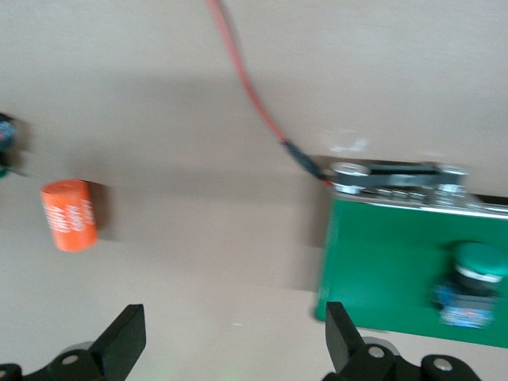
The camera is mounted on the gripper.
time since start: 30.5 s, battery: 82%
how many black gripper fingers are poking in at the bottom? two
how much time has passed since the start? it's been 30.5 s since the start.
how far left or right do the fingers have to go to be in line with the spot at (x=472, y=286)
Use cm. 20.6 to the right
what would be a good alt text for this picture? a robot gripper's view of a pale surface with an orange cylinder, a red cable and a big green object.
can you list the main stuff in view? orange cylinder, red cable, green box-like thing, green-topped object, gripper fingers
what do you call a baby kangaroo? a joey
